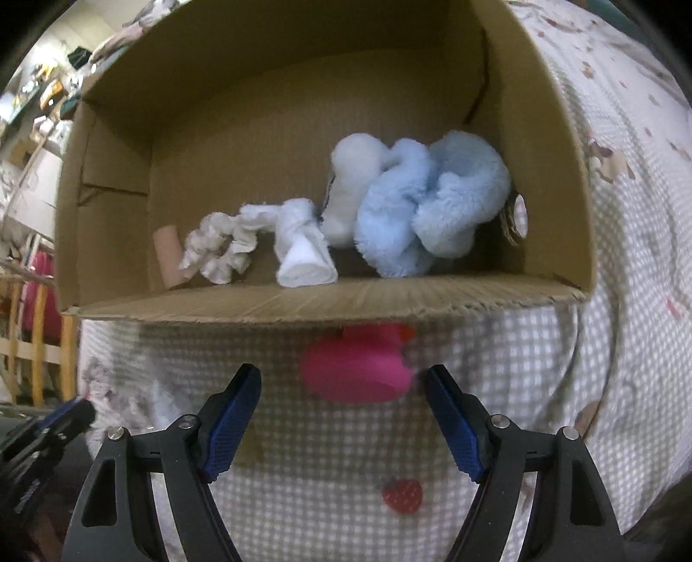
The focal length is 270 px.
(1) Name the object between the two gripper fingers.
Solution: a pink rubber duck
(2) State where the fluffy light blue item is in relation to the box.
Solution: The fluffy light blue item is in the cardboard box.
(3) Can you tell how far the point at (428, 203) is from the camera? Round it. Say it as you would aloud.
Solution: Ten centimetres.
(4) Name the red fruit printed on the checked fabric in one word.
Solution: strawberry
